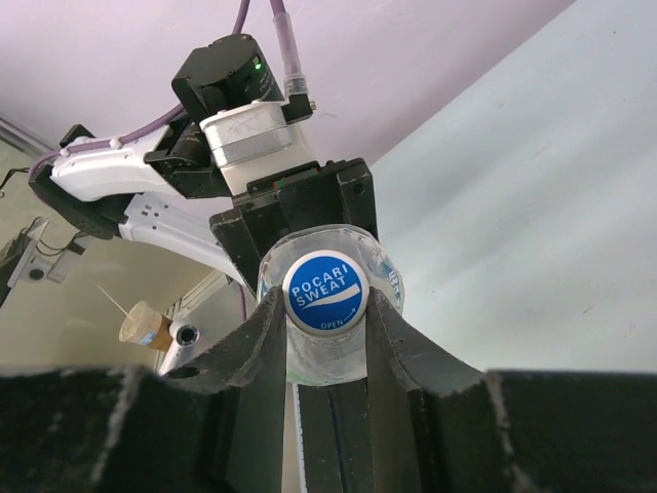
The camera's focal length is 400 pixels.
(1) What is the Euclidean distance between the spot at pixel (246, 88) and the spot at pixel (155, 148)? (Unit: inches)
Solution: 5.8 inches
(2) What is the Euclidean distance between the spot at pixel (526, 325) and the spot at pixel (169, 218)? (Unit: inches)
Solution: 18.2 inches
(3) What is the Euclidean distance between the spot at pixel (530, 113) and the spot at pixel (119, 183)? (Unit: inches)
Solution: 22.3 inches
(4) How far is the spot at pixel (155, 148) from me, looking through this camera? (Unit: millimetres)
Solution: 380 millimetres
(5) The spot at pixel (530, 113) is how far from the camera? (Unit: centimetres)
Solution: 59.2 centimetres
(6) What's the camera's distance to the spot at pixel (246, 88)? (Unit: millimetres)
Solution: 280 millimetres
